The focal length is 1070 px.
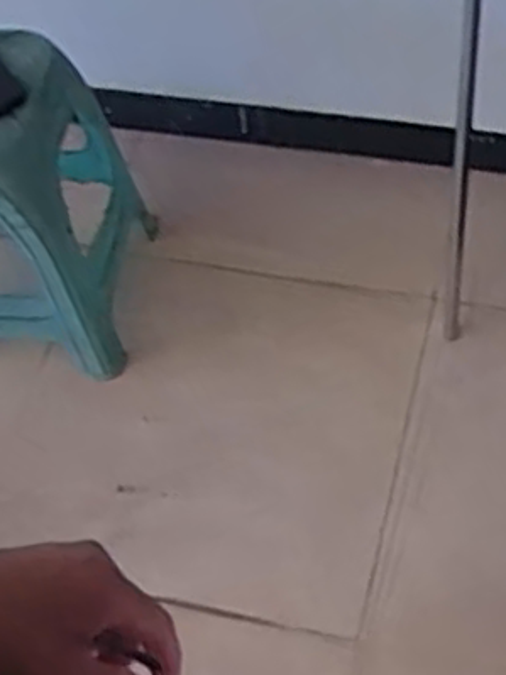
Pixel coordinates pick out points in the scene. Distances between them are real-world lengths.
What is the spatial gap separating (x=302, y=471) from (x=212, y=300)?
0.35 m

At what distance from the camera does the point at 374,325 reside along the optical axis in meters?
1.69

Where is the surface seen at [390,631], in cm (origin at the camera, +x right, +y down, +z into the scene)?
(18.2, 39.1, 138.2)

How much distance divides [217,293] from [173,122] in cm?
37.5

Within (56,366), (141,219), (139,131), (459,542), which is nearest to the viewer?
(459,542)

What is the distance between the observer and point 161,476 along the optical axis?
1.54 m

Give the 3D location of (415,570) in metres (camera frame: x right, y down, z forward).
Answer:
(0.223, 0.320, 1.433)

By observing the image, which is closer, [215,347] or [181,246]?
[215,347]

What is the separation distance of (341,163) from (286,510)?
695 mm

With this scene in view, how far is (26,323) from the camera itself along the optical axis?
5.338 ft

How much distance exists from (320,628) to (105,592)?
0.97 m

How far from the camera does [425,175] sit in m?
1.84

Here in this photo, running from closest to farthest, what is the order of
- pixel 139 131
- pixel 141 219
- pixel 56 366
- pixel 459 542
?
pixel 459 542 < pixel 56 366 < pixel 141 219 < pixel 139 131

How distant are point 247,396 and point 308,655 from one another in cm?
39.8

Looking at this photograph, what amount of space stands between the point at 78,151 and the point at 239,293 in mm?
350

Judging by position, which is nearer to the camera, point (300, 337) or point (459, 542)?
point (459, 542)

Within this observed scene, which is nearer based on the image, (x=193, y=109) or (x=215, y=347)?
(x=215, y=347)

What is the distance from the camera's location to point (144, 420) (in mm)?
1571

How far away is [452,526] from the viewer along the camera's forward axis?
147.4cm

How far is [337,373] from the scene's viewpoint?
162.3 centimetres

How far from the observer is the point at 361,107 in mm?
1937

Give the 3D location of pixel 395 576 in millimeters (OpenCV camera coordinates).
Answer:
(195, 326, 1430)

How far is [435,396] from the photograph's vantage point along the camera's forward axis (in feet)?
5.23
